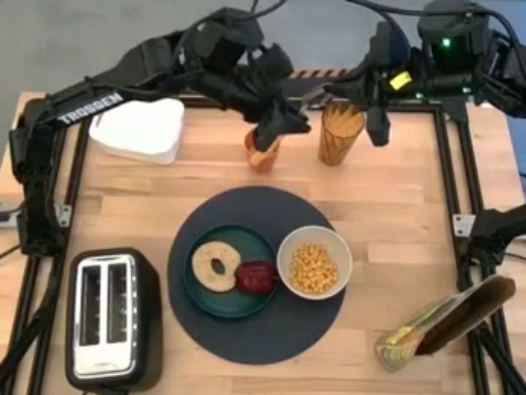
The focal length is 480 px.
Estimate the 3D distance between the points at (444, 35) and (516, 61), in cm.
9.9
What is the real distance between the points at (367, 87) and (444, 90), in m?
0.10
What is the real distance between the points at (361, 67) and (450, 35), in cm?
14.8
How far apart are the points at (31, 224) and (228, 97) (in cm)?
47.0
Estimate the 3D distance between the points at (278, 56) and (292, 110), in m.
0.12
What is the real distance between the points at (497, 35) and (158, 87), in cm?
43.0
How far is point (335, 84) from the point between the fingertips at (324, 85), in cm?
2.1
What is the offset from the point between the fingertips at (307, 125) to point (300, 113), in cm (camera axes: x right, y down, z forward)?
-1.2, -1.9, -0.1
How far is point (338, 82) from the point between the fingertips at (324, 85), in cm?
2.5
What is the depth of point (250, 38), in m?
0.61
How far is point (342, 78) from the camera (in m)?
0.70
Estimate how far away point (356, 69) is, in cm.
69.1
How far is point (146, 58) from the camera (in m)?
0.63
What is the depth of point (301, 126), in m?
0.74
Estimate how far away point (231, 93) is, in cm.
68.3
